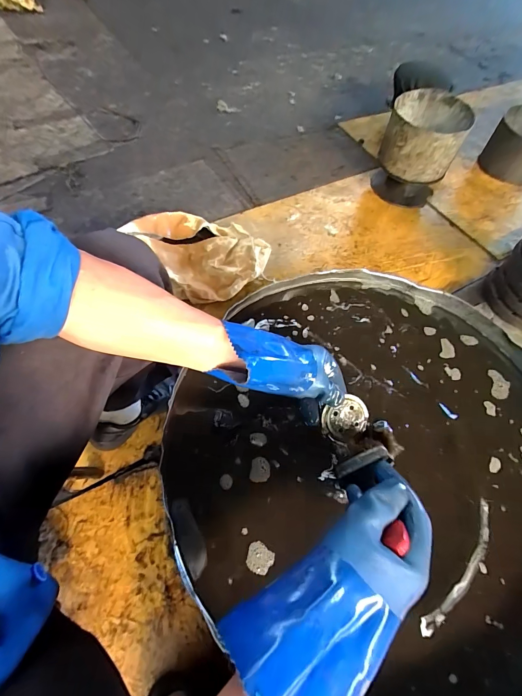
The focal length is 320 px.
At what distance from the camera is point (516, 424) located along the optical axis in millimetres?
475

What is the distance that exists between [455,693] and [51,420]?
0.530m

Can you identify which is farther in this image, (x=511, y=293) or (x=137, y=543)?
(x=511, y=293)

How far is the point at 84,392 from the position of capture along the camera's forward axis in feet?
1.377

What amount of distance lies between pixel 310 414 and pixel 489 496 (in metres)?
0.253

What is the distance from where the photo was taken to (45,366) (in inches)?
15.04

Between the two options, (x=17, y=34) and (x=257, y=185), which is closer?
(x=257, y=185)

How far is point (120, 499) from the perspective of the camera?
2.430ft

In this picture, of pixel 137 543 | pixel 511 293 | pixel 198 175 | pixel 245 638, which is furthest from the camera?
pixel 198 175

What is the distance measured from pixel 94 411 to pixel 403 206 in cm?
132.5

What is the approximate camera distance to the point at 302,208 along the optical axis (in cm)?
127.0

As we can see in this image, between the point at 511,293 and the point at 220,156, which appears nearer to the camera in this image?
the point at 511,293

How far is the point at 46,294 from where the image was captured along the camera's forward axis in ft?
0.938

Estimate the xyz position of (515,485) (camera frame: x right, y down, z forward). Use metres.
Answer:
(0.340, 0.183, 0.432)

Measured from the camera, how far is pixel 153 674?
617 mm

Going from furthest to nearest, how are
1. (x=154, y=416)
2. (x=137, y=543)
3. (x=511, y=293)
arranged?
(x=511, y=293)
(x=154, y=416)
(x=137, y=543)

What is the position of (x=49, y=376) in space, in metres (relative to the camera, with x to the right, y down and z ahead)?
(-0.254, 0.034, 0.389)

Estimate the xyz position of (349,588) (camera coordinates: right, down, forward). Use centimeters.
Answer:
(6.6, 18.1, 24.4)

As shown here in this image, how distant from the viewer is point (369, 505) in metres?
0.281

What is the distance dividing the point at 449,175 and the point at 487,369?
4.243 ft

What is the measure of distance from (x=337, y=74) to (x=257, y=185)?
97.1 cm

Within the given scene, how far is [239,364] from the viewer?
0.383m

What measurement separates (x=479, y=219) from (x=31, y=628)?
62.80 inches
